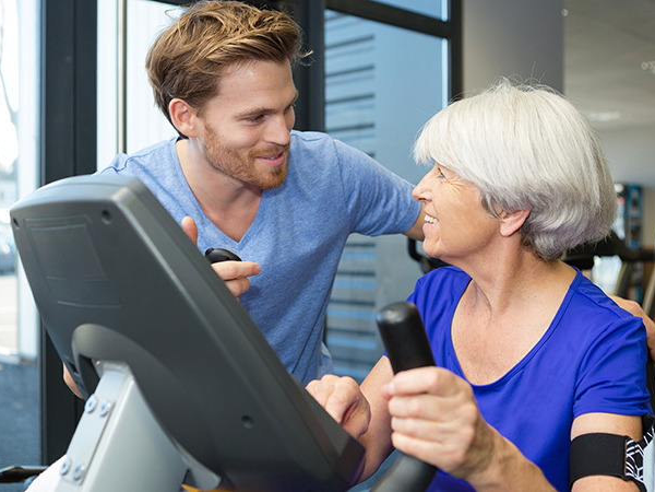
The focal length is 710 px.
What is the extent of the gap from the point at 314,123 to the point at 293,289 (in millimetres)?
1655

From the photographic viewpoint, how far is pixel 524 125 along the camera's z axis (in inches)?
40.9

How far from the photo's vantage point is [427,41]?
11.8 ft

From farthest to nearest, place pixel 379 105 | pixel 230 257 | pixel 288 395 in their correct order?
pixel 379 105, pixel 230 257, pixel 288 395

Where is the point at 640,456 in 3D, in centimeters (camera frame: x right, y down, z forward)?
(39, 26, 88)

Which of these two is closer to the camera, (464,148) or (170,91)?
(464,148)

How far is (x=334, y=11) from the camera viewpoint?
3.13m

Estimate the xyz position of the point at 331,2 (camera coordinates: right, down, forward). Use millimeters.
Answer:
(17, -1050, 3055)

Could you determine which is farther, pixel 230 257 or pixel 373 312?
pixel 373 312

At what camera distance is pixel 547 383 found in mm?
1036

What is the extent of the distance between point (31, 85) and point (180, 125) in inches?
41.4

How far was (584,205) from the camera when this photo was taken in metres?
1.07

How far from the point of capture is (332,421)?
601mm

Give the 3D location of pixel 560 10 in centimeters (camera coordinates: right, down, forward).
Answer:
(143, -145, 431)

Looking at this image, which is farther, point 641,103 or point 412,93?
point 641,103

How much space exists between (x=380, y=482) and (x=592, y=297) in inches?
23.6

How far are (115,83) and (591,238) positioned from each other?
1.74 m

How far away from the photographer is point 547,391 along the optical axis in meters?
1.03

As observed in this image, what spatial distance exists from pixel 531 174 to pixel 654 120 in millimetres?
10800

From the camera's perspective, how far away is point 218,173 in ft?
4.43

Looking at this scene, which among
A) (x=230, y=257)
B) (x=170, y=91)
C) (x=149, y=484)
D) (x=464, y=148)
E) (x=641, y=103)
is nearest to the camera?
(x=149, y=484)

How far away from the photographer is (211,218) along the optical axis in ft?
4.55

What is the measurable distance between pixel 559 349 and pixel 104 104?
5.85 feet
